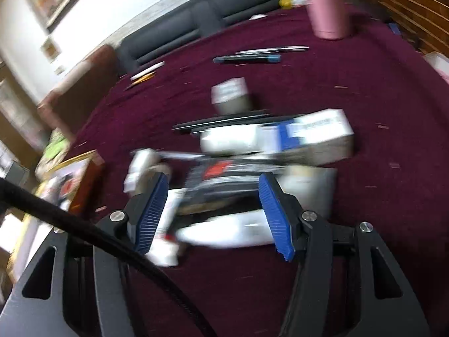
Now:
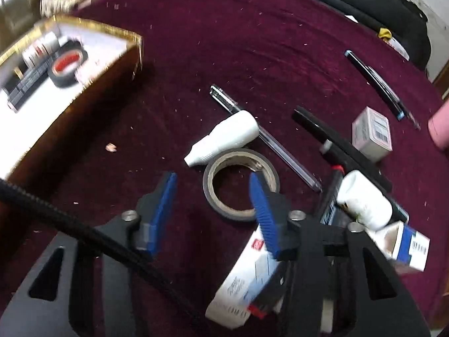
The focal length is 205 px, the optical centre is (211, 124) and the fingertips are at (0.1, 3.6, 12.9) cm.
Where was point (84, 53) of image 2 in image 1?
[73, 178]
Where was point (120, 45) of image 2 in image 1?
[85, 164]
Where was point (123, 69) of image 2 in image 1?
[91, 174]
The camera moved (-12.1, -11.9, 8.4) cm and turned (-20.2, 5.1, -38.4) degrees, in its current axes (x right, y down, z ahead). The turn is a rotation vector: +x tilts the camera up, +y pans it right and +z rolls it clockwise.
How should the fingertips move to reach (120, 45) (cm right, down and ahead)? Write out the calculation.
Same point in image 1: (85, 164)
Lens distortion: too large to triangulate
Estimated depth ≈ 20.5 cm
Right of the camera ≈ -10.4 cm
Down from the camera ≈ -9.0 cm
From the fingertips = (right, down, depth) - fingertips = (-10.4, -9.0, 20.5) - (0.1, 3.6, 12.9) = (-10.5, -12.6, 7.6) cm
Would the fingertips close on that exact spot? no
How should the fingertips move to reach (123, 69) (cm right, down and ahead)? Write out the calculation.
Same point in image 1: (91, 174)
Lens distortion: too large to triangulate
Estimated depth ≈ 19.4 cm
Right of the camera ≈ -9.2 cm
Down from the camera ≈ -5.8 cm
From the fingertips = (right, down, depth) - fingertips = (-9.2, -5.8, 19.4) - (0.1, 3.6, 12.9) = (-9.3, -9.4, 6.5) cm
Would the fingertips close on that exact spot? no
